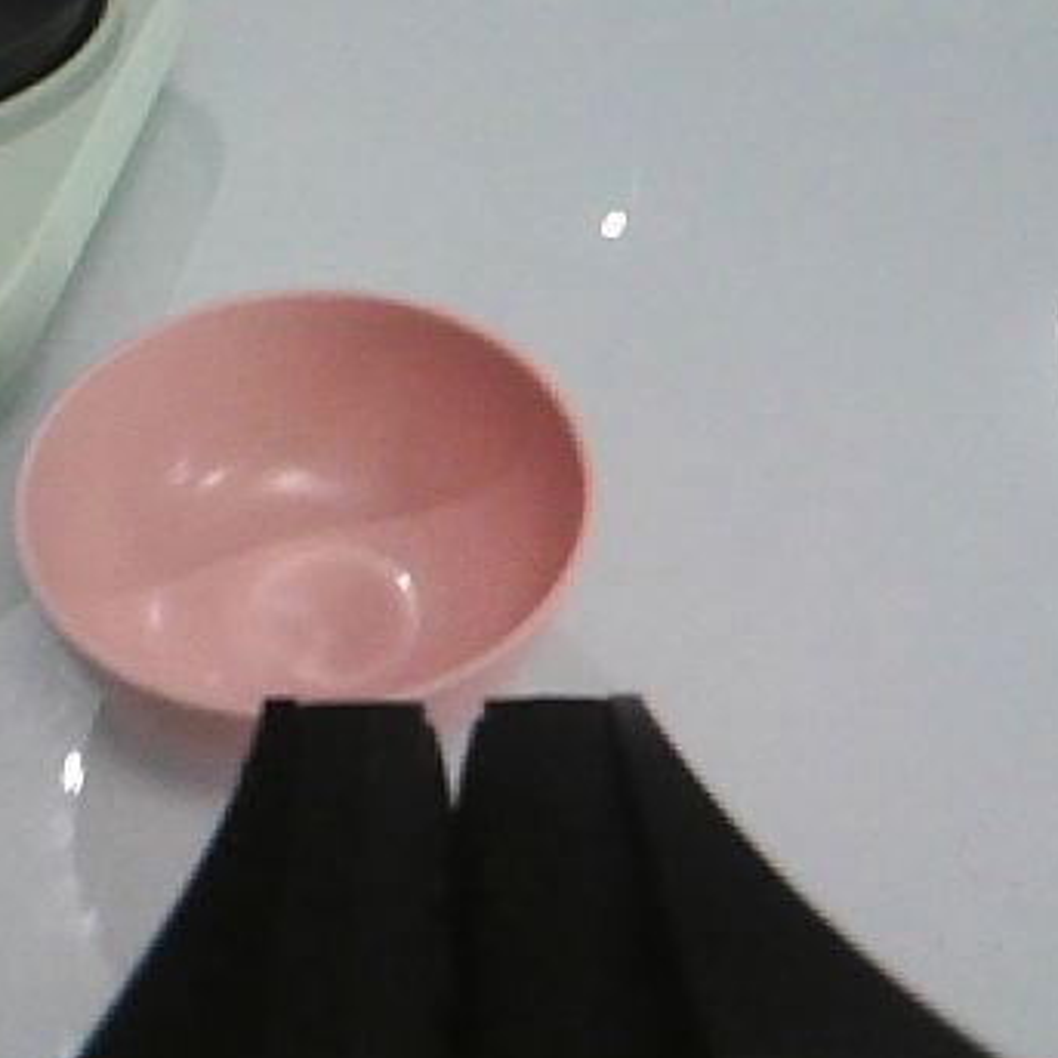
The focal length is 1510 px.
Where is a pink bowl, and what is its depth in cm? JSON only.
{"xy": [306, 498], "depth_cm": 40.3}
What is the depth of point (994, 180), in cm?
55.2
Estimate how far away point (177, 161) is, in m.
0.546
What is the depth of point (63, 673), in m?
0.385
